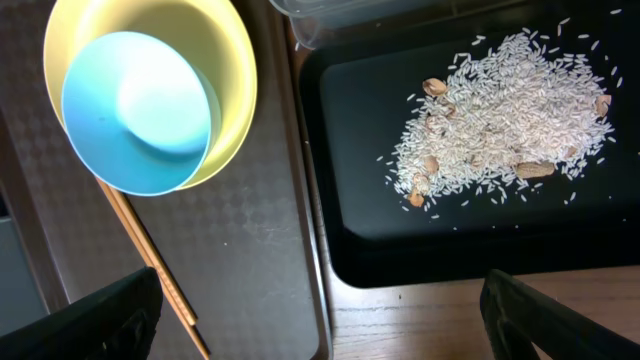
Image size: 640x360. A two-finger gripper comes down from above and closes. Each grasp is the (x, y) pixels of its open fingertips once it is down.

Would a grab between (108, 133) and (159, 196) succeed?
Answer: No

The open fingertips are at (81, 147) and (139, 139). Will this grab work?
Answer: Yes

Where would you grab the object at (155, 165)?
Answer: [[167, 159], [174, 197]]

